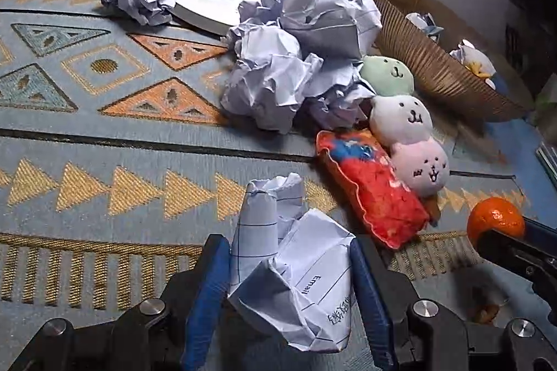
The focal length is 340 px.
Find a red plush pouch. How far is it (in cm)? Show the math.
Pixel: (356, 159)
Edges: (336, 133), (410, 238)
Size in pixels = sqrt((410 - 336)**2 + (238 - 133)**2) = 128 px
Real size ~ 8.1 cm
Distance from the camera = focal length * real size / size in pixels = 340 * 8.1 / 128 = 21.5 cm
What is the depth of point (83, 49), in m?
0.20
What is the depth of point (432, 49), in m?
0.28
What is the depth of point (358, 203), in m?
0.18
